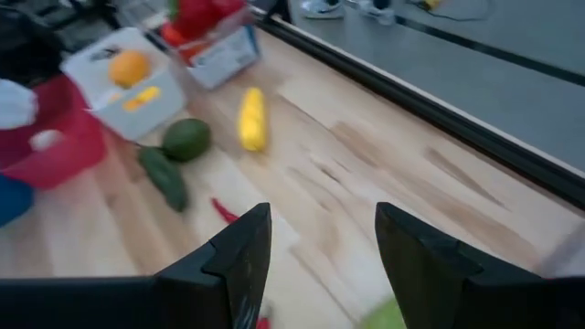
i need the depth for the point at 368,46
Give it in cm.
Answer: 184
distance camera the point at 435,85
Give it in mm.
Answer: 1549
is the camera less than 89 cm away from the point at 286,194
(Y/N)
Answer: Y.
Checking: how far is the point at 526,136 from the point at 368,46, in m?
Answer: 1.00
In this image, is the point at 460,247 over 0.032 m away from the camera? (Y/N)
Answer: Y.
